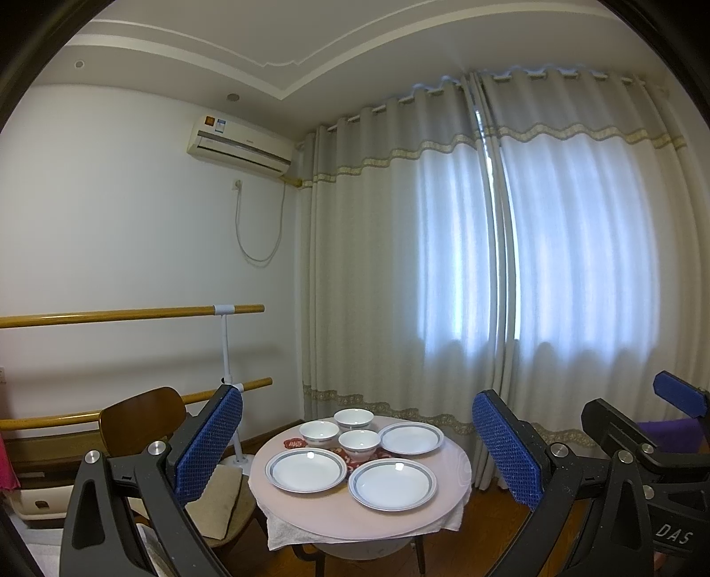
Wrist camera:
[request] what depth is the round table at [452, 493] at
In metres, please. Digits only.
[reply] 0.48
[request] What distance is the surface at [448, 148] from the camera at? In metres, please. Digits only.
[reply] 1.33
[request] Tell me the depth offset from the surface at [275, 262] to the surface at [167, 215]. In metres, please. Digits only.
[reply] -0.73
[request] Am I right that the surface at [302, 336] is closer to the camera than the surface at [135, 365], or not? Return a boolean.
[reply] false
